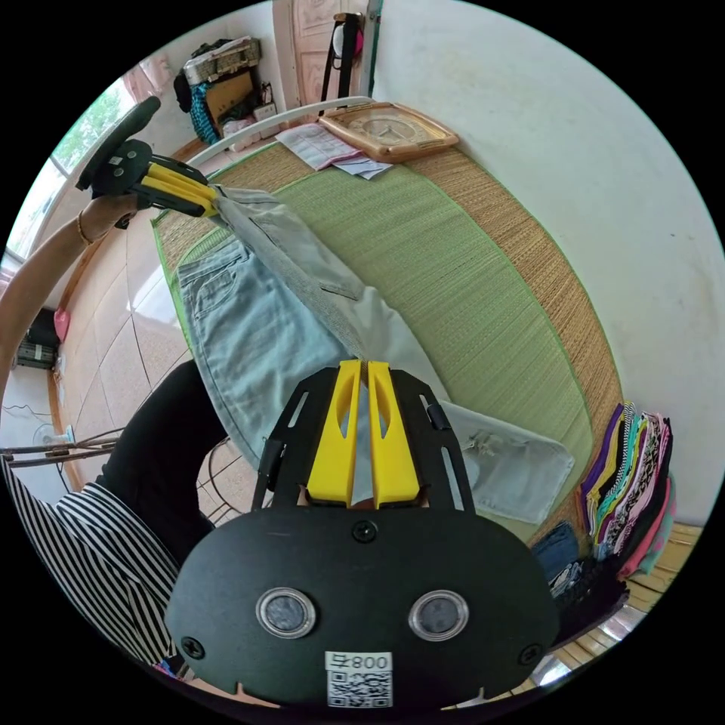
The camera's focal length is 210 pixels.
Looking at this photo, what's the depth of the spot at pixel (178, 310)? Somewhere near 0.412m.
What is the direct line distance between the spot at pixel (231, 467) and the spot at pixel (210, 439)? ~0.927m
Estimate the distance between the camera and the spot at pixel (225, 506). It's about 1.062m away.
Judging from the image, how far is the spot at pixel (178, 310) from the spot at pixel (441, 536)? It comes to 0.658m.
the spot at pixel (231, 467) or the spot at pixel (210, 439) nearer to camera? I'd say the spot at pixel (210, 439).
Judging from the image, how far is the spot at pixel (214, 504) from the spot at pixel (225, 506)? About 0.102m apart.
